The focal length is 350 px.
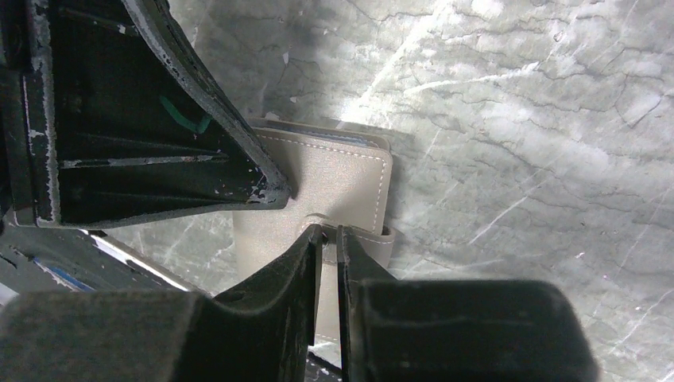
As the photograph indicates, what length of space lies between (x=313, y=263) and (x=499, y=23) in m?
0.104

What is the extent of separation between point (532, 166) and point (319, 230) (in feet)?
0.288

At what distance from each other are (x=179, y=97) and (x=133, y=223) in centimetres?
4.6

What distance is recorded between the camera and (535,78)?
0.395 ft

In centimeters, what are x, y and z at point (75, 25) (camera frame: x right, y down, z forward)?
(-6.6, -4.0, 8.4)

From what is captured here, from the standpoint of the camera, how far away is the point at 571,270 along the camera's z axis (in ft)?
0.466

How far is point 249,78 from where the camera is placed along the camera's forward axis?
0.520 feet

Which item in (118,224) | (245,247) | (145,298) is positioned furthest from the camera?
(245,247)

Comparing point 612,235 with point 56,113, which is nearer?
point 56,113

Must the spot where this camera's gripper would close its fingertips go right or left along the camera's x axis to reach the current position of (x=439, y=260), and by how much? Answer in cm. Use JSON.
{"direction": "right", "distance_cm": 5.1}

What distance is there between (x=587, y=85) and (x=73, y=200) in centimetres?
17.0

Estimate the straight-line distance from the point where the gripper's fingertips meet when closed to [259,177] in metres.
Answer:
0.038

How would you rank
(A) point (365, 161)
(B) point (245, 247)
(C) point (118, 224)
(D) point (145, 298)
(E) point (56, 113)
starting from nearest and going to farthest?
(D) point (145, 298) → (E) point (56, 113) → (C) point (118, 224) → (A) point (365, 161) → (B) point (245, 247)

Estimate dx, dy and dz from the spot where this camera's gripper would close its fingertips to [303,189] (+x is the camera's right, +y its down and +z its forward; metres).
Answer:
(-0.012, -0.019, 0.003)

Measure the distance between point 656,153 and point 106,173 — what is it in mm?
183

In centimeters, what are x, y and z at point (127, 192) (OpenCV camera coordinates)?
(-7.3, 0.1, 11.6)

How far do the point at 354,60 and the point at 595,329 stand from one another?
0.507 ft

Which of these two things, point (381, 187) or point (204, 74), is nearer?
point (204, 74)

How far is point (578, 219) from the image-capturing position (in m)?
0.133

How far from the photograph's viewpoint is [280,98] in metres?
0.157

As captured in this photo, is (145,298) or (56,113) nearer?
(145,298)

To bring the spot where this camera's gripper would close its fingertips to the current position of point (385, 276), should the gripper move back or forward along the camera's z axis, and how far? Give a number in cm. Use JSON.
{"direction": "back", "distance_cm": 6.1}

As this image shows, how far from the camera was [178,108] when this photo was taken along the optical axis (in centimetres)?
10.9

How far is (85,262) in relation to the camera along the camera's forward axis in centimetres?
26.7

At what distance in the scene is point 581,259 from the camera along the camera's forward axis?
13.9 centimetres

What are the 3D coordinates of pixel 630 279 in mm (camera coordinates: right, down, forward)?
(114, 36, 135)

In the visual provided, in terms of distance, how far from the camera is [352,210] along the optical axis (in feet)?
0.485
